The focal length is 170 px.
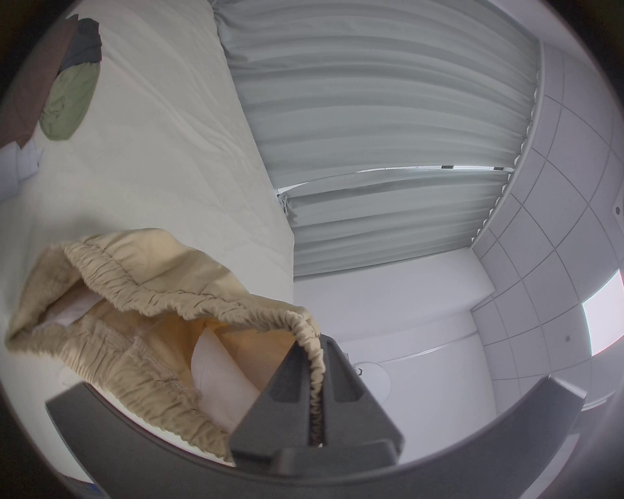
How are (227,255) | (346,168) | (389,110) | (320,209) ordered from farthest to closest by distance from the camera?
(320,209) > (346,168) > (389,110) > (227,255)

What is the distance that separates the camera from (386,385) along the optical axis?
1795 mm

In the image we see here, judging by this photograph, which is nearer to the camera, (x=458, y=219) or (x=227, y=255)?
(x=227, y=255)

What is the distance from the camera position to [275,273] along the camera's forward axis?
0.982 m

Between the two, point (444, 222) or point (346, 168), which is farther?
point (444, 222)

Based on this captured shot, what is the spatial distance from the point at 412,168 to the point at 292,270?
1.319 m

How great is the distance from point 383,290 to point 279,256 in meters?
1.558

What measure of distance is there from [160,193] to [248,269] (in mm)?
435

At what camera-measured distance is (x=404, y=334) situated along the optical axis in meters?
2.101

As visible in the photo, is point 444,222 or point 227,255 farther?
point 444,222

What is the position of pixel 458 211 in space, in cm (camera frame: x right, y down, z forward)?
(163.0, -43.0, 147.2)

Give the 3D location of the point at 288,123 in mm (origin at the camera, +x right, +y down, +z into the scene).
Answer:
(-149, -799, 905)

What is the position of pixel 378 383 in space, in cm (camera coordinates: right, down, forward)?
(91.3, 184.4, 184.0)

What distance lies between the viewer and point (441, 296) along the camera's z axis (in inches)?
72.06

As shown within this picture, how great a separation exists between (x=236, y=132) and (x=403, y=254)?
84.64 inches

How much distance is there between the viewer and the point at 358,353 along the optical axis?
211.8 centimetres

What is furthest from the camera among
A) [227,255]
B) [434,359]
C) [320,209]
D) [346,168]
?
[434,359]

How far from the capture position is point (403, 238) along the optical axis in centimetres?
178.7

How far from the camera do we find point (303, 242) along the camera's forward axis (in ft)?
5.930

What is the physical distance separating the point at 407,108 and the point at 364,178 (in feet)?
1.965

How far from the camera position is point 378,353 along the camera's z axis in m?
2.061

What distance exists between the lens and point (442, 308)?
1.755 m

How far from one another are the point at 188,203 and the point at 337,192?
1.168m
